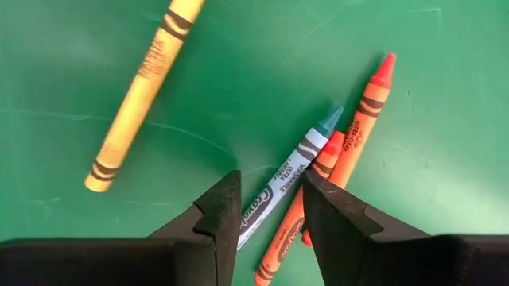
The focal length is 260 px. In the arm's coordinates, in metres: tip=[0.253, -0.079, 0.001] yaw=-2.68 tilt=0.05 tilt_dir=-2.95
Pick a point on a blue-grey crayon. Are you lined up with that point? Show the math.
Blue-grey crayon: at (287, 182)
Going straight down, the gripper lands at: (275, 180)
Error right in the picture ~ 0.005 m
Error up in the picture ~ 0.000 m
Picture right, in the arm's axes = (cos(yaw), sin(yaw)) = (cos(-2.68), sin(-2.68)) = (-0.895, -0.445)
Picture up, in the arm's axes = (-sin(yaw), cos(yaw)) = (0.445, -0.895)
Move = error right * picture right + error up * picture up = 0.005 * (-0.895, -0.445) + 0.000 * (0.445, -0.895) = (-0.004, -0.002) m
Target = tip + move = (0.253, -0.079) + (-0.004, -0.002) = (0.249, -0.081) m
Distance to move = sqrt((-0.004)**2 + (-0.002)**2) = 0.004 m
Lined up (within 0.02 m)? 0.004 < 0.02, so yes
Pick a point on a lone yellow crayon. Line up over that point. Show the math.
Lone yellow crayon: at (143, 94)
Going straight down, the gripper lands at: (275, 180)
Error right in the picture ~ -0.049 m
Error up in the picture ~ 0.039 m
Picture right, in the arm's axes = (cos(yaw), sin(yaw)) = (cos(-2.68), sin(-2.68)) = (-0.895, -0.445)
Picture up, in the arm's axes = (-sin(yaw), cos(yaw)) = (0.445, -0.895)
Move = error right * picture right + error up * picture up = -0.049 * (-0.895, -0.445) + 0.039 * (0.445, -0.895) = (0.061, -0.013) m
Target = tip + move = (0.253, -0.079) + (0.061, -0.013) = (0.314, -0.092) m
Distance to move = sqrt(0.061**2 + (-0.013)**2) = 0.062 m
Lined up before moving (within 0.02 m)? 0.062 >= 0.02, so no
